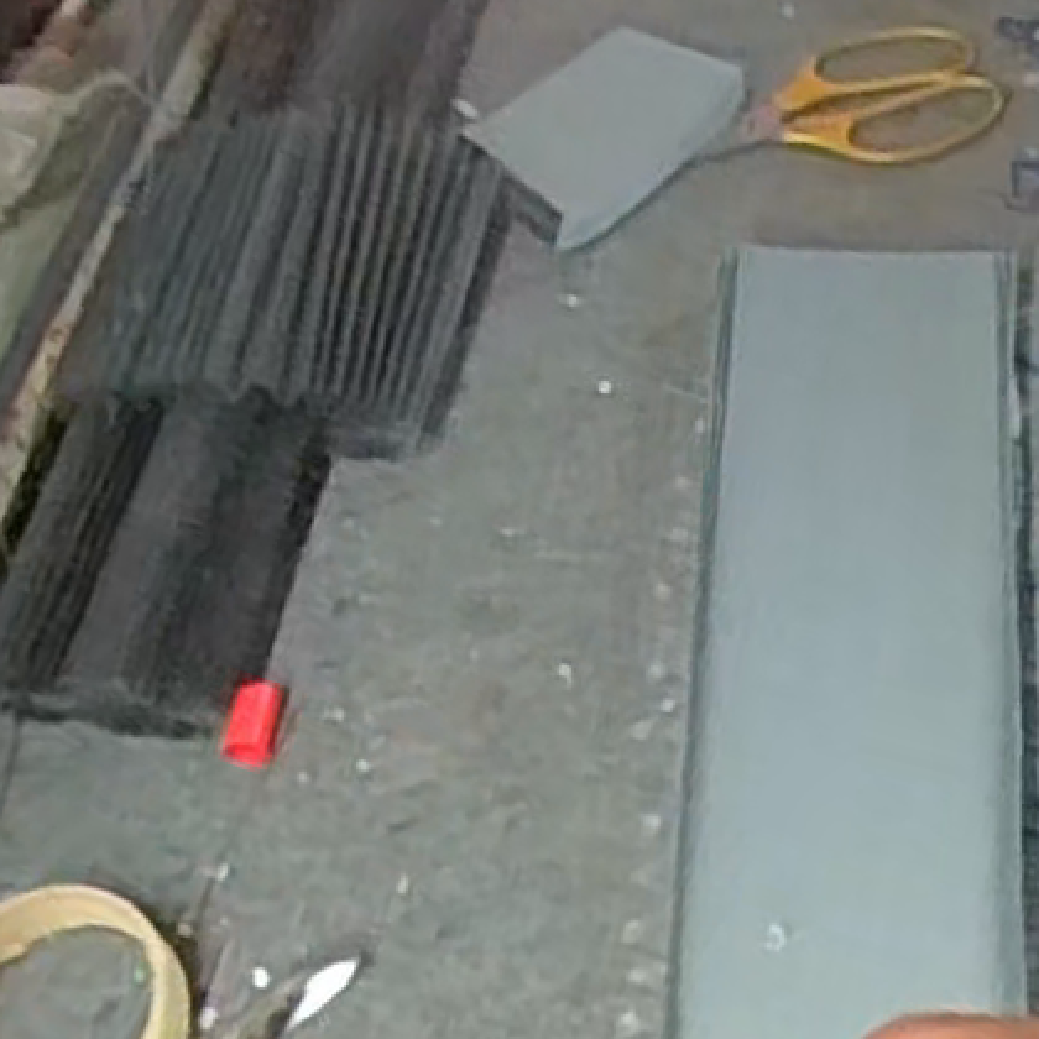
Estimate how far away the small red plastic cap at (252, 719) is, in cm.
62.1
